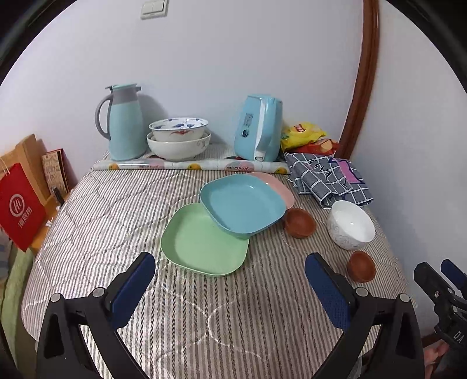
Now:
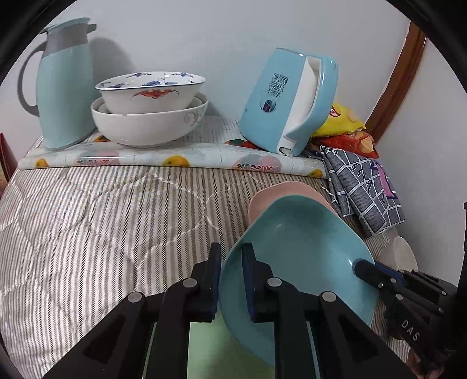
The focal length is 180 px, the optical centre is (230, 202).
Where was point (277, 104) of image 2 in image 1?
[249, 131]
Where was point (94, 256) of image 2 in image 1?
[149, 204]
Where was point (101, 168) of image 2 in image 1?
[153, 170]
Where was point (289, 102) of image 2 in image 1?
[255, 129]
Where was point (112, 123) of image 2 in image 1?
[158, 146]
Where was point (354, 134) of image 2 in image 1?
[318, 141]
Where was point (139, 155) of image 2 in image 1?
[175, 163]
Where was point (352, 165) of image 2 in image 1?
[308, 161]
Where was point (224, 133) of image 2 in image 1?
[224, 153]
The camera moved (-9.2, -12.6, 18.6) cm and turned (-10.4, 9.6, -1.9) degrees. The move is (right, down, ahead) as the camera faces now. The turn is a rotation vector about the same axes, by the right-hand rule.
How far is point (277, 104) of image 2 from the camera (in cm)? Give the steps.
Same point in image 1: (249, 131)
Lens distortion: too large to triangulate
Estimated depth: about 25.8 cm
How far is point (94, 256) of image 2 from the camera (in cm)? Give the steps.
Same point in image 1: (149, 204)
Lens distortion: too large to triangulate
Estimated depth: about 14.5 cm
